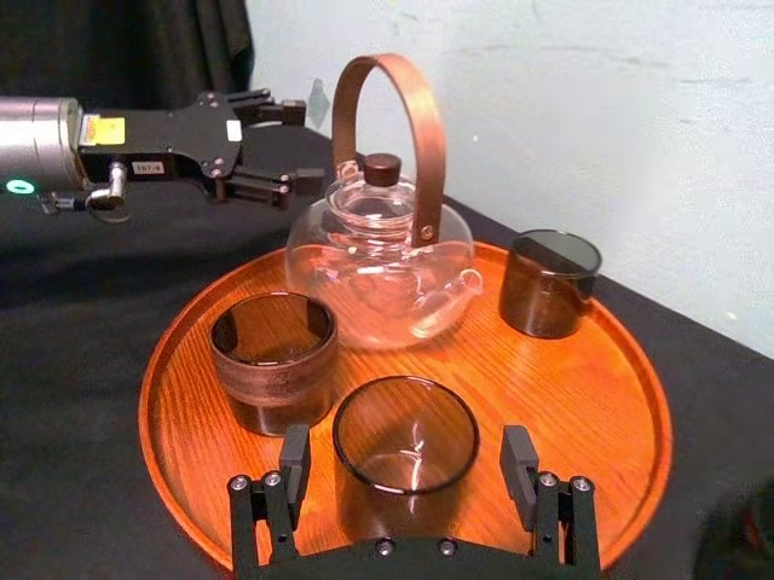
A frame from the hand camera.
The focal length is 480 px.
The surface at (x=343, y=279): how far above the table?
64 millimetres.
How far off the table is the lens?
235 millimetres.
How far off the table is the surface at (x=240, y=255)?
0 millimetres.
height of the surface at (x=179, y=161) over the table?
125 millimetres.
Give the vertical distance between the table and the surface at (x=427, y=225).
104 millimetres.
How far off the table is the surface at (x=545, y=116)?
122 millimetres.
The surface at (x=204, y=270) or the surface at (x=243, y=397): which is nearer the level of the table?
The surface at (x=204, y=270).
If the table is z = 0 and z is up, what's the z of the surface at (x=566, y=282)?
57 millimetres.
